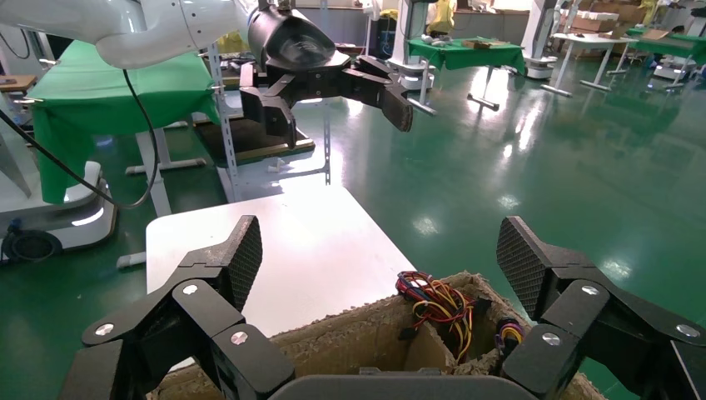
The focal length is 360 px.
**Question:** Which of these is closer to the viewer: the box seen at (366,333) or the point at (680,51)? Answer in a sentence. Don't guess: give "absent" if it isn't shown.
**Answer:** Checking the box seen at (366,333) against the point at (680,51), the one with less depth is the box seen at (366,333).

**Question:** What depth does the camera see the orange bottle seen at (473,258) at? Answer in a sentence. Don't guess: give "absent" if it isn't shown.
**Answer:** absent

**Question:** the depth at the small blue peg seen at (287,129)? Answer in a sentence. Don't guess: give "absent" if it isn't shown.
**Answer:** absent

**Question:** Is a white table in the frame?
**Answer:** Yes.

